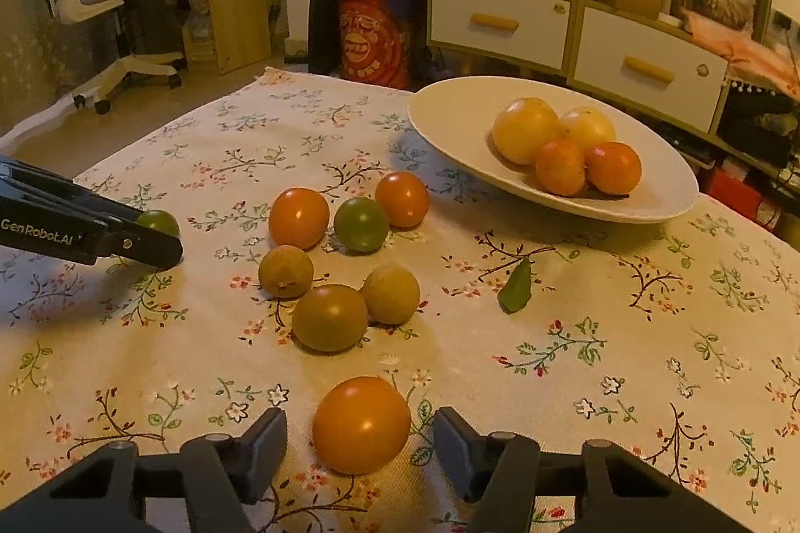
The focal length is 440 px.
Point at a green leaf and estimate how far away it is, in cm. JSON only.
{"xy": [515, 293], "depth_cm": 20.9}
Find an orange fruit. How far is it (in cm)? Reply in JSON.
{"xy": [614, 168], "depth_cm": 22.9}
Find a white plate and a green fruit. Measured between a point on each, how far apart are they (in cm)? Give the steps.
White plate: at (453, 112), depth ≈ 29.9 cm
Green fruit: at (361, 224), depth ≈ 22.3 cm
Difference across the image ≈ 12.5 cm
Depth difference = 29.9 - 22.3 = 7.6 cm
Distance = sqrt(difference across the image^2 + depth difference^2) = sqrt(12.5^2 + 7.6^2) = 14.6 cm
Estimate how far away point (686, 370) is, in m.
0.168
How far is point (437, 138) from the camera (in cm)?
26.1
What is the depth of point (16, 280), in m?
0.226
